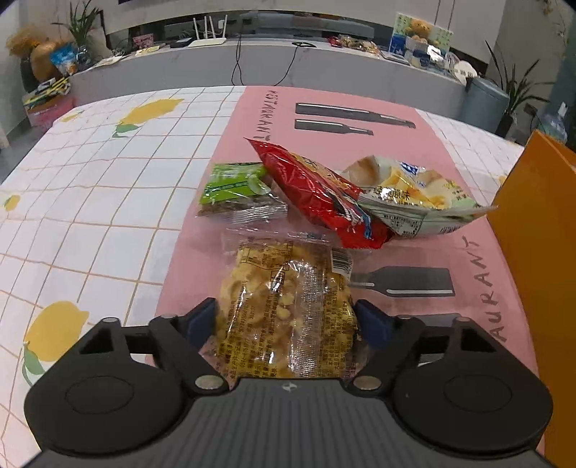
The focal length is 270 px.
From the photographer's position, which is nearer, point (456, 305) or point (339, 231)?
point (339, 231)

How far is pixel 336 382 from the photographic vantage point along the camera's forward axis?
61 millimetres

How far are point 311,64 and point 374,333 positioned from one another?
4.527 feet

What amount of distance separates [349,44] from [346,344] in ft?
5.153

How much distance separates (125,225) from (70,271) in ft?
0.203

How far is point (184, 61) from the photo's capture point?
109.8 centimetres

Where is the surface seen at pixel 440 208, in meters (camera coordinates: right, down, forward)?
(0.099, -0.021, 0.155)

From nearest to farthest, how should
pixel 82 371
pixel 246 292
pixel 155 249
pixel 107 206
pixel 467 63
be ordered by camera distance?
pixel 82 371, pixel 246 292, pixel 155 249, pixel 107 206, pixel 467 63

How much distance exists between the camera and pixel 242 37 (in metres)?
1.157

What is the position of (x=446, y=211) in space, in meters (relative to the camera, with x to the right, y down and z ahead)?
(0.102, -0.019, 0.151)

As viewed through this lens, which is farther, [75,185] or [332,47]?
[332,47]

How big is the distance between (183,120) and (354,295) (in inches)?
11.65

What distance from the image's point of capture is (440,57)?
1.091m

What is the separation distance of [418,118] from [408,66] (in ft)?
3.618

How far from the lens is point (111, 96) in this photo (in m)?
1.193

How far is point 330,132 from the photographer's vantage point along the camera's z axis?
296 millimetres

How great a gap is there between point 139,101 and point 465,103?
5.026ft

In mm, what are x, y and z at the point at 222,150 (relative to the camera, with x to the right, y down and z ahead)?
(-68, -94, 261)

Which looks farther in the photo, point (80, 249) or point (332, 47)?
point (332, 47)

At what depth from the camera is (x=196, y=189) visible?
0.727ft

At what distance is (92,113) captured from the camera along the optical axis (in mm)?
338

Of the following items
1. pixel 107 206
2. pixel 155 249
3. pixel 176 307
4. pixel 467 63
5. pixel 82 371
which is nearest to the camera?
pixel 82 371

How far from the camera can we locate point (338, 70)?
1.145 meters
